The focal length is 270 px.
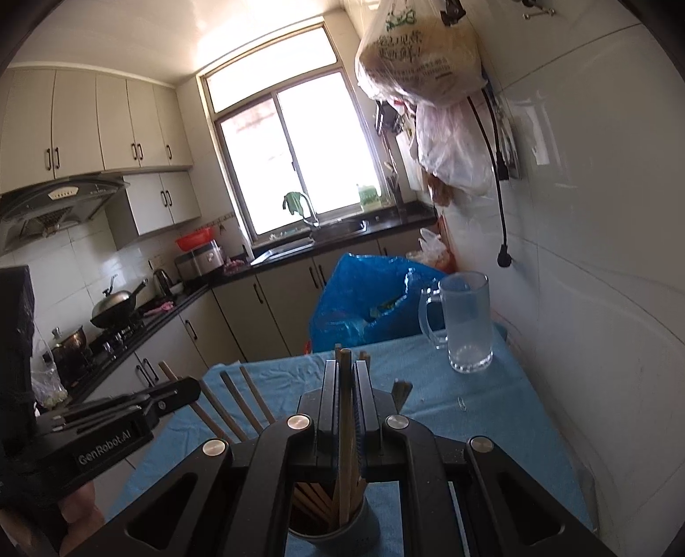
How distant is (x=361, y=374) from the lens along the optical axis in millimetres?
107

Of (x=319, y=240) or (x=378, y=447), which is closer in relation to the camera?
(x=378, y=447)

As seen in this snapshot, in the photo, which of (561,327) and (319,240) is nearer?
(561,327)

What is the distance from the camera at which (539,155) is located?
31.8 centimetres

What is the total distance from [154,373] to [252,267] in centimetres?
83.3

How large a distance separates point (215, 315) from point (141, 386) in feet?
2.45

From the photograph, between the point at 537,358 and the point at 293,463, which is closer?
the point at 293,463

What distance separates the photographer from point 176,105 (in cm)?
167.4

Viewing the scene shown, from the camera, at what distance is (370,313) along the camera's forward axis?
82.7 cm

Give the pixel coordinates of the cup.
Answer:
[346, 536]

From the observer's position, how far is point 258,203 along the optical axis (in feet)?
6.87

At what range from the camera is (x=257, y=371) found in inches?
22.82

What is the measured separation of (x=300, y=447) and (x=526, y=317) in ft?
2.07

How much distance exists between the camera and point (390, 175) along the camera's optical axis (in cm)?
172.4

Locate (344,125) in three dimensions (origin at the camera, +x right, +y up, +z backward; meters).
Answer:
(0.018, 1.146, -1.798)

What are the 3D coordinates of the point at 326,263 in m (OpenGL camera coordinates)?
(-0.090, 0.085, -1.492)

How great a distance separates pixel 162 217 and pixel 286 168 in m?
1.01

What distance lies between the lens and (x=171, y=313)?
4.027 feet
